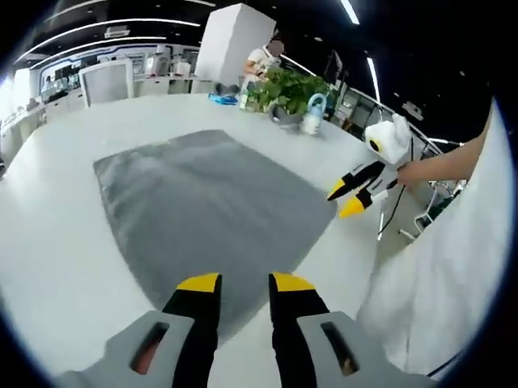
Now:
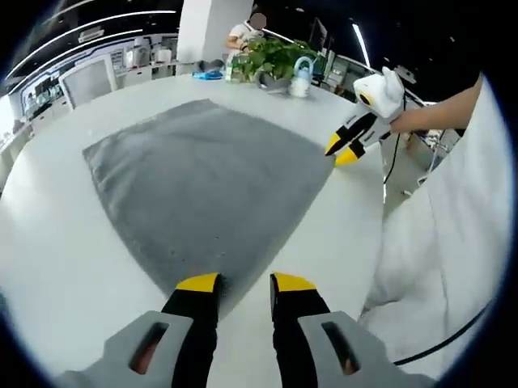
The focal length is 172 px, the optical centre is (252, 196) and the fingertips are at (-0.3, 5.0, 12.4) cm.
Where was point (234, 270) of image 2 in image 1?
[233, 306]
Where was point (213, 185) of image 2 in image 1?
[219, 223]
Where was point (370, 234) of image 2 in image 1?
[358, 287]
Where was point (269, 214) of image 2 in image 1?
[269, 259]
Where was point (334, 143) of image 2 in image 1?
[338, 188]
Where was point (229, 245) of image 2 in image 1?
[228, 281]
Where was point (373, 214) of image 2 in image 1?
[364, 268]
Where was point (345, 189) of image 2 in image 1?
[343, 241]
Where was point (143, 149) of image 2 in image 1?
[155, 175]
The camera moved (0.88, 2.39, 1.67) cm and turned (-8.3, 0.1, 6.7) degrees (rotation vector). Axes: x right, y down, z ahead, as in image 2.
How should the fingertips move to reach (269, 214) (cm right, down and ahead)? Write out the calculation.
Same point in image 1: (269, 259)
Lens distortion: too large to triangulate
Estimated depth ≈ 18.1 cm
Right of the camera = (x - centre x) * depth / focal length = (269 - 252) * 18.1 / 172 = 1.8 cm
Down from the camera = (y - centre y) * depth / focal length = (214 - 196) * 18.1 / 172 = 1.9 cm
Offset = (right, down, depth) - fingertips = (1.8, 1.9, 18.1) - (-0.3, 5.0, 12.4) = (2.1, -3.1, 5.7) cm
Would closing now pinch that exact spot? no
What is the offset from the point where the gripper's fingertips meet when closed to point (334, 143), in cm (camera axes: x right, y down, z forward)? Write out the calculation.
Same point in image 1: (338, 188)
Lens distortion: too large to triangulate
Estimated depth ≈ 28.5 cm
Right of the camera ≈ 15.4 cm
Down from the camera ≈ -10.0 cm
Offset = (right, down, depth) - fingertips = (15.4, -10.0, 28.5) - (-0.3, 5.0, 12.4) = (15.7, -15.0, 16.1) cm
Would closing now pinch that exact spot? no
